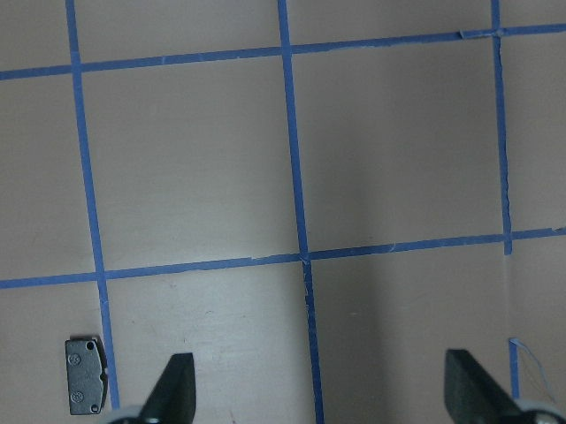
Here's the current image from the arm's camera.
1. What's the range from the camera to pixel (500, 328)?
0.493 metres.
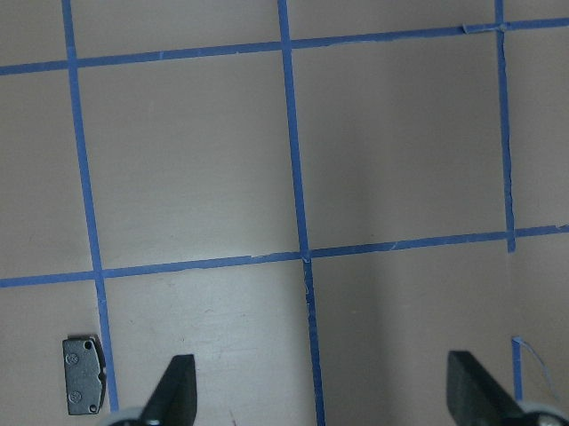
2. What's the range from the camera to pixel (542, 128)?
0.477 metres.
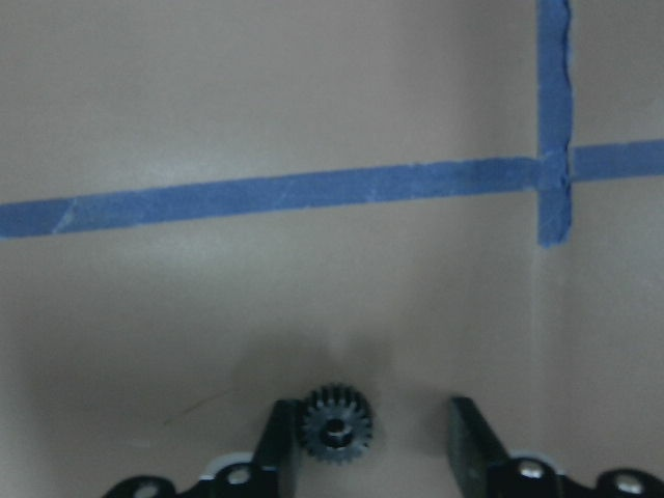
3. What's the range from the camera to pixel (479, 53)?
0.131 metres.
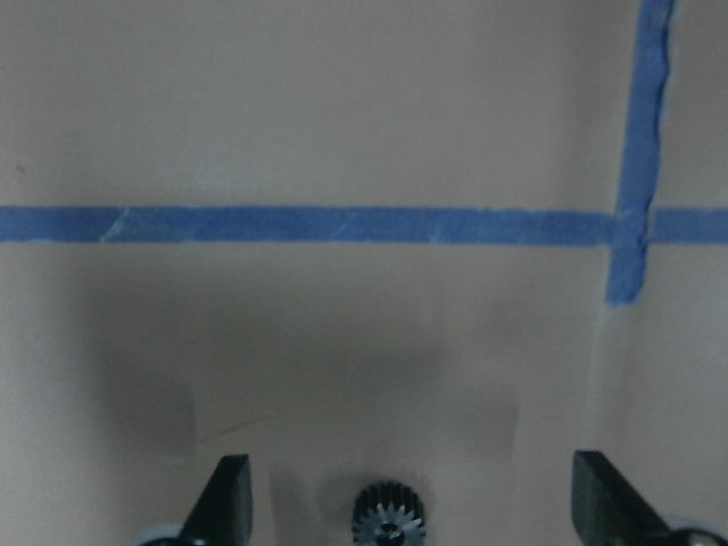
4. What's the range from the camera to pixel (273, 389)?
0.156 metres.
